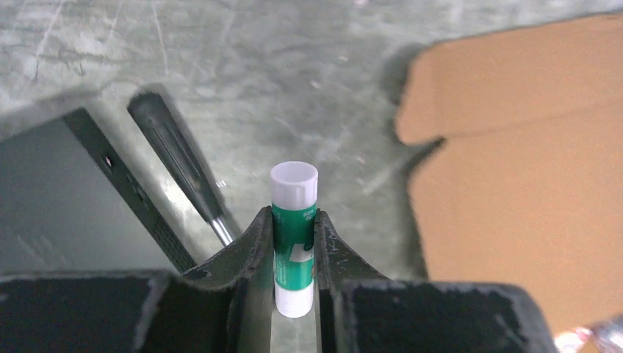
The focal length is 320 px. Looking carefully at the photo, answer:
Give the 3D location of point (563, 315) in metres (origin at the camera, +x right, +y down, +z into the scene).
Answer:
(0.205, 0.111, 0.254)

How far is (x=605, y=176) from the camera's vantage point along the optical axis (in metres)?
0.235

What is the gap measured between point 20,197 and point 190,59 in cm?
10.7

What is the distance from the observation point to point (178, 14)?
0.522 feet

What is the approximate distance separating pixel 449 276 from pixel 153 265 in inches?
7.30

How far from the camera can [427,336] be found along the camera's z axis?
0.030 metres

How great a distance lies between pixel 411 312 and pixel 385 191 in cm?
20.5

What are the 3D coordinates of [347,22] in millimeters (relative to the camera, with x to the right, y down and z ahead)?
(21, -89, 180)

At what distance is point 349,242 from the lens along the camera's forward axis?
0.795ft

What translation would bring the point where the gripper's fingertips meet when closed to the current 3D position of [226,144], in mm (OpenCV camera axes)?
(-44, -38, 41)

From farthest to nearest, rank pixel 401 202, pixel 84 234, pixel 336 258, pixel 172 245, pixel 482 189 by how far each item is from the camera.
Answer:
pixel 401 202
pixel 482 189
pixel 172 245
pixel 84 234
pixel 336 258

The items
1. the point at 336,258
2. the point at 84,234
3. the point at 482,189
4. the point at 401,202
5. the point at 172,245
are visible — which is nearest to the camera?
the point at 336,258

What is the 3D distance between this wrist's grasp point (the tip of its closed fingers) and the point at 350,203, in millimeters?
86

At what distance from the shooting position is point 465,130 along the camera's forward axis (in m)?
0.209

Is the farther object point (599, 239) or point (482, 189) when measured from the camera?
point (599, 239)

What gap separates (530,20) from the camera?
20.7cm

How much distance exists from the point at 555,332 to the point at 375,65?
26.1cm

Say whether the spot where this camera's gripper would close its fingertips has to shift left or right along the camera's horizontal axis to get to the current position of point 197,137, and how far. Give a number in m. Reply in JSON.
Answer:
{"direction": "left", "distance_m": 0.060}

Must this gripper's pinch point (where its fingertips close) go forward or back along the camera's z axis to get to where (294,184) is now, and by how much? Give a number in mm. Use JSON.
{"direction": "back", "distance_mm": 27}

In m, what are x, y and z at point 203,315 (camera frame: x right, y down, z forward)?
(-0.011, 0.014, 0.032)

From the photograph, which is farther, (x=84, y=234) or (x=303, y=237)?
(x=84, y=234)

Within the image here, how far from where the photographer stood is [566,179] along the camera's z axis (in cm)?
22.9

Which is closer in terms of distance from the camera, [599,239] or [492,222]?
[492,222]

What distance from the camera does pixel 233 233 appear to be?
0.702ft

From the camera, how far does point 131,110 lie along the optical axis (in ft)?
0.530

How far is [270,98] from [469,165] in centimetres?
13.8

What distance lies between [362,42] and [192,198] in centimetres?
13.6
